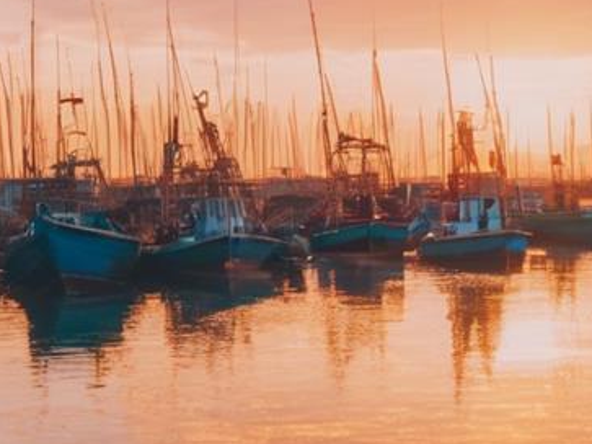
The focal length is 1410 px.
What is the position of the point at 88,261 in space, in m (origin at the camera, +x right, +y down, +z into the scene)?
(-7.66, 1.52, 54.59)

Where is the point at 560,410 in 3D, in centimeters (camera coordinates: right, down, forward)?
(391, 281, 2068)

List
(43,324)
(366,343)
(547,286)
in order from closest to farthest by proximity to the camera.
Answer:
1. (366,343)
2. (43,324)
3. (547,286)

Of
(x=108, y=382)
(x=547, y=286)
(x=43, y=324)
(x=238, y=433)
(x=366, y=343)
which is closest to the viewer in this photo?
(x=238, y=433)

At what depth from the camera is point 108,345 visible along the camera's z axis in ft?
109

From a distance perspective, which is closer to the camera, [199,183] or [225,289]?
[225,289]

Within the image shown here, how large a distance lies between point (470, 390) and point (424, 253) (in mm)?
45611

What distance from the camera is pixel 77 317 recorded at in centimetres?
4179

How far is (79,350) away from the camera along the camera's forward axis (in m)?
32.3

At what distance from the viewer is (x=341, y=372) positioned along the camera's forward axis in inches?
1043

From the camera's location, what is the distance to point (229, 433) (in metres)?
19.6

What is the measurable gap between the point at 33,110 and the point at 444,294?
36.7 m

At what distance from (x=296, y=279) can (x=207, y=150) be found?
47.4ft

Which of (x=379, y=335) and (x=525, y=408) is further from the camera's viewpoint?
(x=379, y=335)

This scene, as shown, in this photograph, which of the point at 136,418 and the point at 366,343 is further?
the point at 366,343

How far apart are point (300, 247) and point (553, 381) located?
44.7 m

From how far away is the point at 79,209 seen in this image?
67472mm

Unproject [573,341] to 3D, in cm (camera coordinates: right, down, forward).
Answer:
(622, 270, 3132)

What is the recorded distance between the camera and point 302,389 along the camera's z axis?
24.3 m

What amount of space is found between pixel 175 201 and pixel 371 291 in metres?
22.8

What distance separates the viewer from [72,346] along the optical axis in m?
33.1

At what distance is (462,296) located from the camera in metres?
47.9

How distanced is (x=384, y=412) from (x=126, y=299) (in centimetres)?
2878
